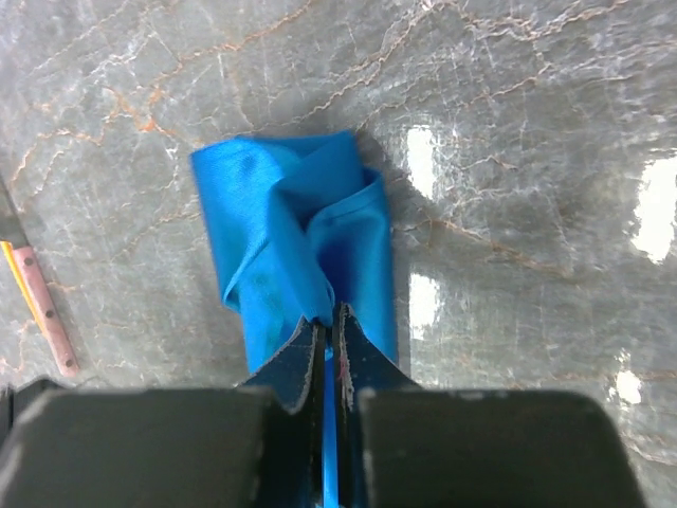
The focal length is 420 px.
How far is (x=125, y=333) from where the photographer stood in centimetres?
29.9

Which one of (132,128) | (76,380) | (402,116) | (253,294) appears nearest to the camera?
(402,116)

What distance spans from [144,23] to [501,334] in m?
0.21

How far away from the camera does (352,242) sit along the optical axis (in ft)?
0.53

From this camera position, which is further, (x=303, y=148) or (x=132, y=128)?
(x=132, y=128)

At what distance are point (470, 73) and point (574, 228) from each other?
0.06 meters

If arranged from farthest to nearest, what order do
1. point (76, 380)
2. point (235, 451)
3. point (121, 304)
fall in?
point (76, 380) → point (121, 304) → point (235, 451)

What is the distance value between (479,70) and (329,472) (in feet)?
0.41

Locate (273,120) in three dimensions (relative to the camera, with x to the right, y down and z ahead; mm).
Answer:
(-27, -58, 178)

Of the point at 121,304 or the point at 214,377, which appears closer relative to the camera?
the point at 214,377

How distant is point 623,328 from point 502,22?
0.10m

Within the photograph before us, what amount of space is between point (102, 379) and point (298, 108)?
29.8 cm

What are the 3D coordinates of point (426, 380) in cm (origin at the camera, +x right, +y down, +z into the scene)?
(3.9, 5.5, 18.0)

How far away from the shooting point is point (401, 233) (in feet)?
0.54

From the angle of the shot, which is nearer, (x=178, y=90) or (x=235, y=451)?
(x=235, y=451)

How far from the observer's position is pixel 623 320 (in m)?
0.13

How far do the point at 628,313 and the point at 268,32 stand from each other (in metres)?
0.17

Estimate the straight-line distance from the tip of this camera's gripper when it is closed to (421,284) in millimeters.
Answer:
41

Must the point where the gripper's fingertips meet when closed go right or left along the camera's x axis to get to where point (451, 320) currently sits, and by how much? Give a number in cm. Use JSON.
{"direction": "right", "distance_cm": 4.8}

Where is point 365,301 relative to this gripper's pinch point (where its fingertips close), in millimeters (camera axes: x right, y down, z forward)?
(13, -2, 16)

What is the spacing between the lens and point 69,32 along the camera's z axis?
0.745ft

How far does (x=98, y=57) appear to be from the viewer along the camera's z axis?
8.72 inches

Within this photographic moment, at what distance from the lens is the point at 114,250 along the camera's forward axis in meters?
0.27

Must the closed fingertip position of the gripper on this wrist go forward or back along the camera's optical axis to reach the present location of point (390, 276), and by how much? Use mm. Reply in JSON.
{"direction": "forward", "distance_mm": 20}

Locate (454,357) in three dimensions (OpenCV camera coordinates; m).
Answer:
(0.048, 0.042, 0.169)

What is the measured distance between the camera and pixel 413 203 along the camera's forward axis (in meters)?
0.16

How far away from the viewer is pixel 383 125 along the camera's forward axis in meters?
0.15
